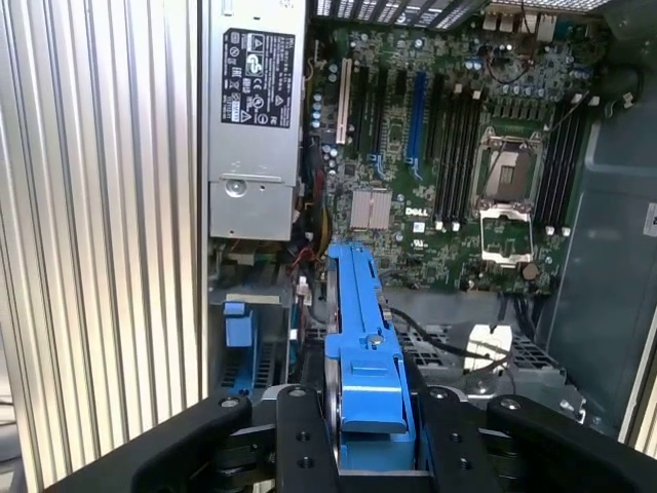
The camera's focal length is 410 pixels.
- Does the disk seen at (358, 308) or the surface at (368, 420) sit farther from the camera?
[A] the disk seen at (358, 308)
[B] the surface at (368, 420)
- A
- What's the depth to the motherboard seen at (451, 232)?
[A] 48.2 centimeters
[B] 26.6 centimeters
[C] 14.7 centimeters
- A
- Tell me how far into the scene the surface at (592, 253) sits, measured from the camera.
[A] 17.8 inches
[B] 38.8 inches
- A
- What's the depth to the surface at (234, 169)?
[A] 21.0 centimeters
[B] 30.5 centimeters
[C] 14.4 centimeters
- B
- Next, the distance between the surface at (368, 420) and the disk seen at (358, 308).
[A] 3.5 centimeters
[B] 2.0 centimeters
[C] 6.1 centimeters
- C
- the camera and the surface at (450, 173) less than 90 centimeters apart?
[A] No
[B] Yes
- B
